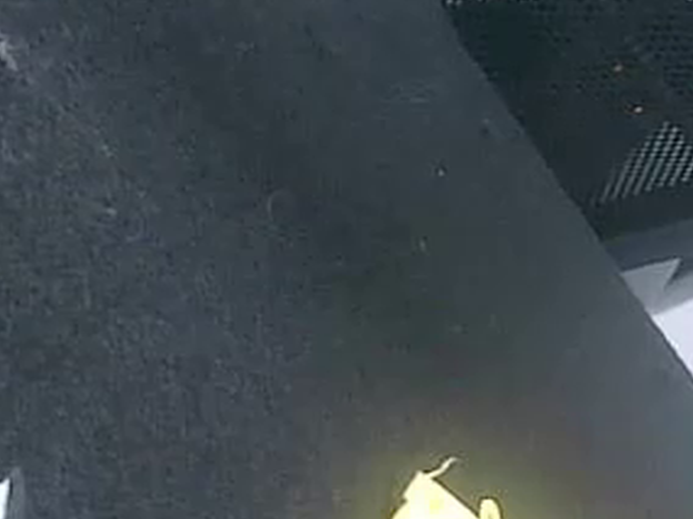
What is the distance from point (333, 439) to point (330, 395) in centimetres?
1.2

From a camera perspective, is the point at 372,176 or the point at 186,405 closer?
the point at 186,405

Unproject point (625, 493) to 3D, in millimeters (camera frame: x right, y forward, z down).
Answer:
(86, 363, 74)

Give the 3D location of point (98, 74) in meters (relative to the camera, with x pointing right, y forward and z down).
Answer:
(-0.062, 0.277, -0.047)

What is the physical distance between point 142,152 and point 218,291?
0.040 m

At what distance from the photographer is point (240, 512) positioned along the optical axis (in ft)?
0.795

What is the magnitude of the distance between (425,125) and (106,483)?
7.89 inches

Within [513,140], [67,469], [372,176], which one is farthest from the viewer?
[513,140]

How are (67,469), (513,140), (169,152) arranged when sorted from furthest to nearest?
(513,140), (169,152), (67,469)

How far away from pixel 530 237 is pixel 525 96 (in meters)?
0.112

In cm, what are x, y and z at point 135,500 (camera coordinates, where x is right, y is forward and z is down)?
(-4.3, 22.3, 5.0)

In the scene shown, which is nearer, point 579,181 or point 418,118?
point 418,118

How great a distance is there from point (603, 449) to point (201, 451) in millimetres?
168

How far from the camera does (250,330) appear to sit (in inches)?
10.74

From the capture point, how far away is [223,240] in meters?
0.281

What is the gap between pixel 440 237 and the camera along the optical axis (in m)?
0.356

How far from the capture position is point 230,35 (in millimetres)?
327

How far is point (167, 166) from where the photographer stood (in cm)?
27.9

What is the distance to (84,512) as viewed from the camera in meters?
0.212

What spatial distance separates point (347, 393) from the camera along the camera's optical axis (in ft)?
0.947

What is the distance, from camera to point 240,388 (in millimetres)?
261

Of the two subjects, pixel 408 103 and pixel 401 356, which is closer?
pixel 401 356

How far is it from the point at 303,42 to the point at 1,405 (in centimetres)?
18.1
